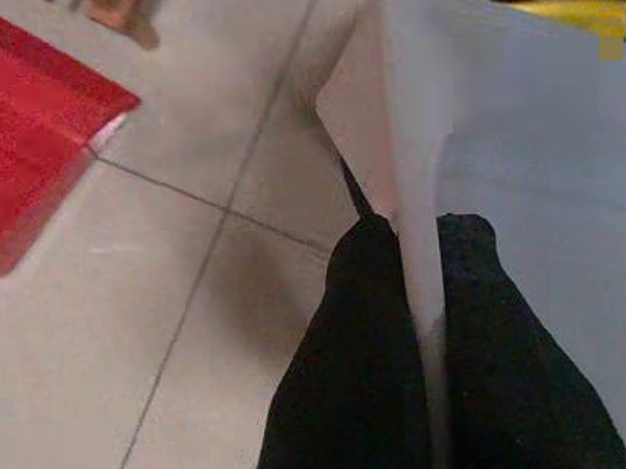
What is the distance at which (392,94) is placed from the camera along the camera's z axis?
0.305ft

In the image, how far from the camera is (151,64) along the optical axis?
62.4 cm

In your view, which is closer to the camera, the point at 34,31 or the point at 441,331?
the point at 441,331

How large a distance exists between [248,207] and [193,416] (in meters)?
0.213

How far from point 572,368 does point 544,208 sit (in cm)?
9.4

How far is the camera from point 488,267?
2.83 inches

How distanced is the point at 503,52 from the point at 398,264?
0.210 feet

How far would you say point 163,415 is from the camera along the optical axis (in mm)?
631

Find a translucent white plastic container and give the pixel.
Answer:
[552, 222]

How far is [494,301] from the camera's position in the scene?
2.64 inches

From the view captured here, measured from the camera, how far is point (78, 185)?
0.630 meters

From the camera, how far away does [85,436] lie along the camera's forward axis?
0.635 meters

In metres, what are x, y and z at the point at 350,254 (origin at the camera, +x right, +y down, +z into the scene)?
(0.005, 0.002, 0.077)

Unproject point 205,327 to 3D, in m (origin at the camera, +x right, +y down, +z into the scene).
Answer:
(-0.105, 0.091, 0.627)

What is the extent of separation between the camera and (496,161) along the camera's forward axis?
0.142m

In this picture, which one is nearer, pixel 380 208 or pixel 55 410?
pixel 380 208

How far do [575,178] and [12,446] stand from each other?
64.7 centimetres
